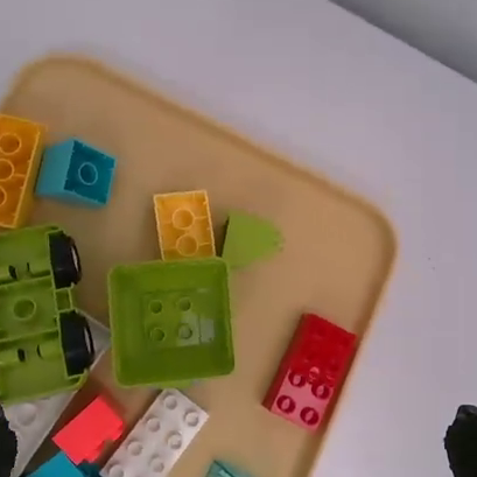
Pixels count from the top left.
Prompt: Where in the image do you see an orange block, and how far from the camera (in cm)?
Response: (2, 169), 26.4 centimeters

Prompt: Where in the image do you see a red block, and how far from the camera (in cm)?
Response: (309, 372), 27.4 centimeters

